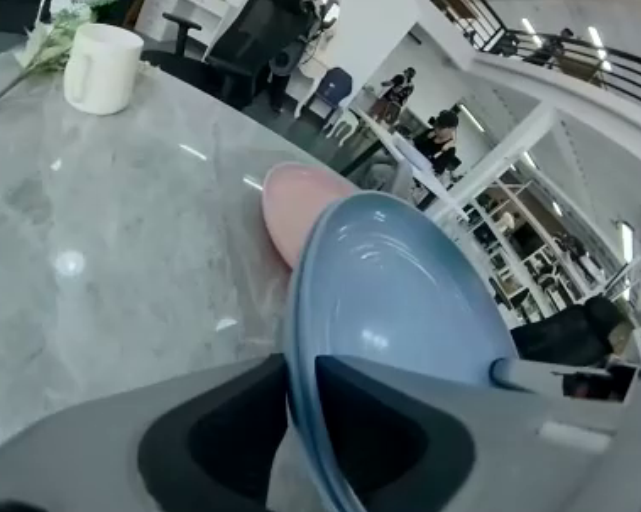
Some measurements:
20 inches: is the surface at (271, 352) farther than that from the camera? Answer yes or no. no
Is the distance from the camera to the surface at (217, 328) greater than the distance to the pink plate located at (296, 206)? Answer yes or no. no
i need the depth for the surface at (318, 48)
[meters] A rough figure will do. The camera is 2.65 meters from the surface at (318, 48).
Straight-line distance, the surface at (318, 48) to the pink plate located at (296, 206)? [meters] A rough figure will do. It comes to 3.45 meters.
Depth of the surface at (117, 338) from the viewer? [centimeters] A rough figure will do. 14 centimeters, roughly.
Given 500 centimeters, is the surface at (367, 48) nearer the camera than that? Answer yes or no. yes
